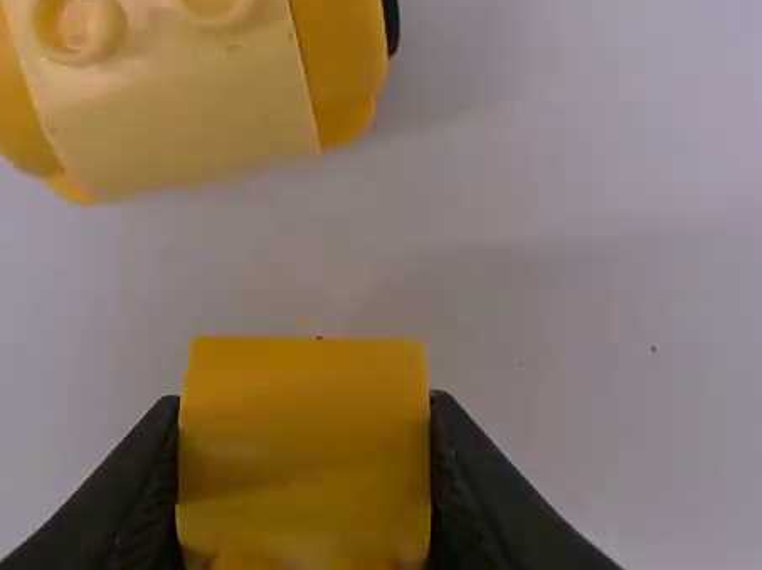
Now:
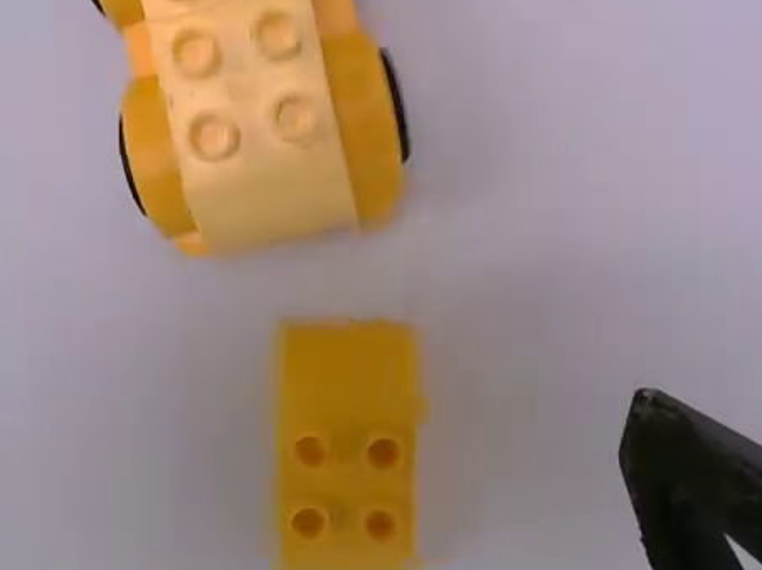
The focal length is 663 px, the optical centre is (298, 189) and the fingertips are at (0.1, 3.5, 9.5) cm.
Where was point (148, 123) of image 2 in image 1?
out of view
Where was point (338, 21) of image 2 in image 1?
out of view
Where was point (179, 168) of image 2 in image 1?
[24, 78]
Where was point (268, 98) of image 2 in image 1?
out of view
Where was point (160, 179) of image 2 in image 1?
[1, 91]
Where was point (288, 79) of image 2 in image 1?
out of view
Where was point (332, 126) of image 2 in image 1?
[279, 0]
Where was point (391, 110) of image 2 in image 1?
out of view
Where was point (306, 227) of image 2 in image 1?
[243, 159]
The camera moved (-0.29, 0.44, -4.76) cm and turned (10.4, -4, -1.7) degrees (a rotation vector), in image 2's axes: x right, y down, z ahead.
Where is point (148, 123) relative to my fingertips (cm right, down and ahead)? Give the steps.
In image 1: out of view, so can't triangulate
Depth by eye ≈ 13.3 cm
Right of the camera = (x − centre x) × depth / focal length = (148 − 298) × 13.3 / 663 = -3.0 cm
Down from the camera = (y − centre y) × depth / focal length = (123 − 189) × 13.3 / 663 = -1.3 cm
Offset = (right, down, depth) − fingertips = (-3.0, -1.3, 13.3) − (0.1, 3.5, 9.5) = (-3.1, -4.8, 3.8) cm
Is that point where the fingertips would close? no
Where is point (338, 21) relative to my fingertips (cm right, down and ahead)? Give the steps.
In image 1: out of view, so can't triangulate
Depth by eye ≈ 14.2 cm
Right of the camera = (x − centre x) × depth / focal length = (338 − 298) × 14.2 / 663 = 0.9 cm
Down from the camera = (y − centre y) × depth / focal length = (21 − 189) × 14.2 / 663 = -3.6 cm
Offset = (right, down, depth) − fingertips = (0.9, -3.6, 14.2) − (0.1, 3.5, 9.5) = (0.8, -7.1, 4.7) cm
Is that point where the fingertips would close? no
